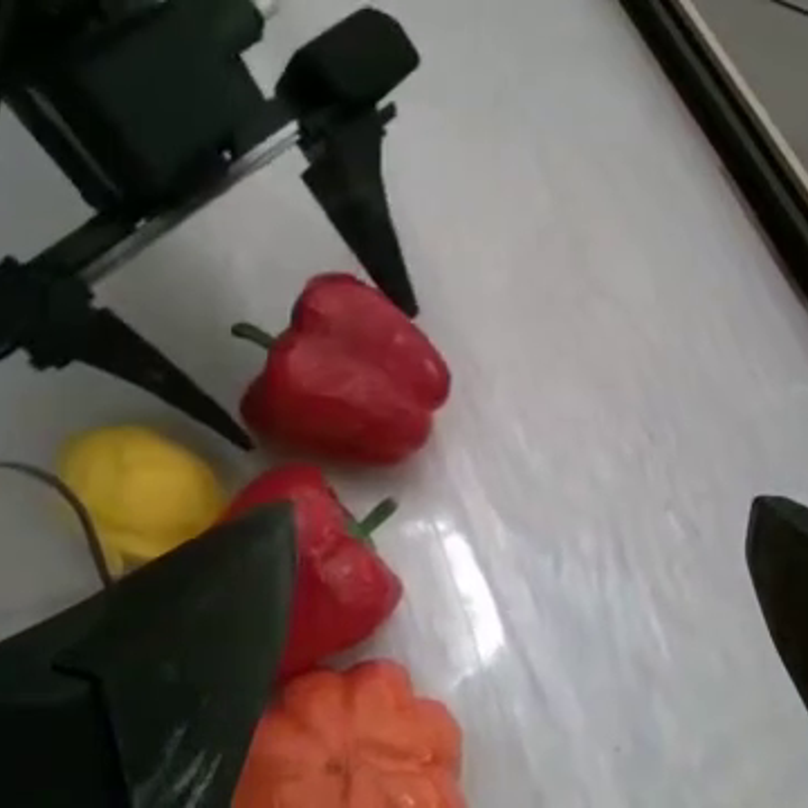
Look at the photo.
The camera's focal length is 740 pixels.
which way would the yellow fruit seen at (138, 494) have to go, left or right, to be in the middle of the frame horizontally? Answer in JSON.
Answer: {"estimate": "right"}
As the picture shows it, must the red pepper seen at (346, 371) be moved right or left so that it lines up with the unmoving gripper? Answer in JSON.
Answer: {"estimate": "right"}
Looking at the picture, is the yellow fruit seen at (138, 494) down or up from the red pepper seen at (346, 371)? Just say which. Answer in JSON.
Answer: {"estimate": "down"}
